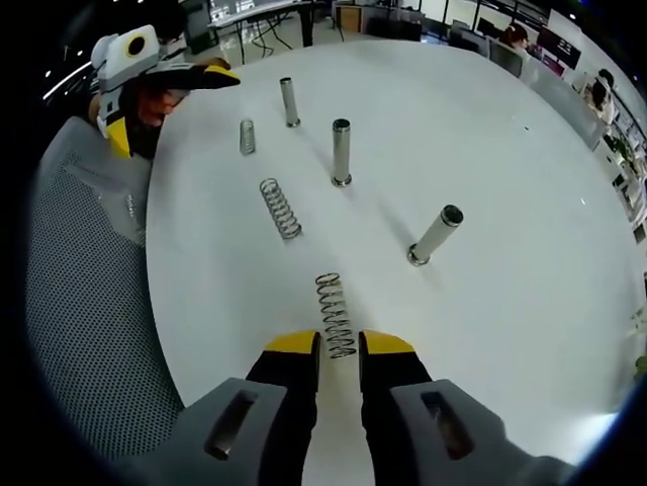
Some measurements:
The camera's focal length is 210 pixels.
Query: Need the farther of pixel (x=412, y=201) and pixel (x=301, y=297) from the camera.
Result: pixel (x=412, y=201)
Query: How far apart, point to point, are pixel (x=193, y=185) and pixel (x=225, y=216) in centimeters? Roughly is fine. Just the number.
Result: 7
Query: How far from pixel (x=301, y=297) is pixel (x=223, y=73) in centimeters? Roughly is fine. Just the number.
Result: 25
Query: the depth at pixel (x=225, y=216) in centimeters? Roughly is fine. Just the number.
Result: 16
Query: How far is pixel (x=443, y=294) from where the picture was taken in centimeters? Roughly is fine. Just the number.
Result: 13
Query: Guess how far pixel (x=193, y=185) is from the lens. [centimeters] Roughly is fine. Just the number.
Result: 18
